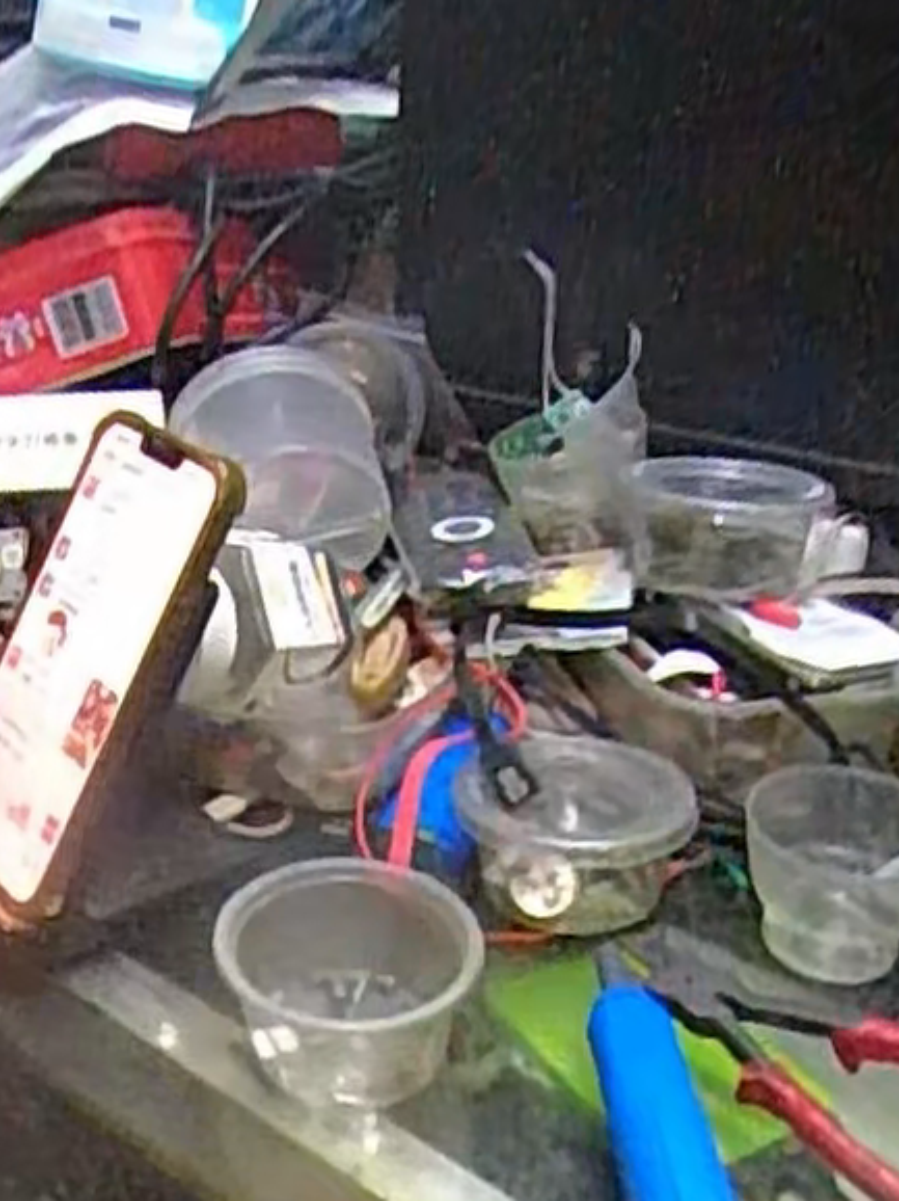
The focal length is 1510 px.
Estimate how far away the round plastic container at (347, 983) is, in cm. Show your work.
Edge pixels: (213, 959), (485, 959)
True span ≈ 8.2 cm
Apparent span = 485 - 213 = 272 px
Depth = focal length × true span / apparent span = 1510 × 8.2 / 272 = 45.5 cm
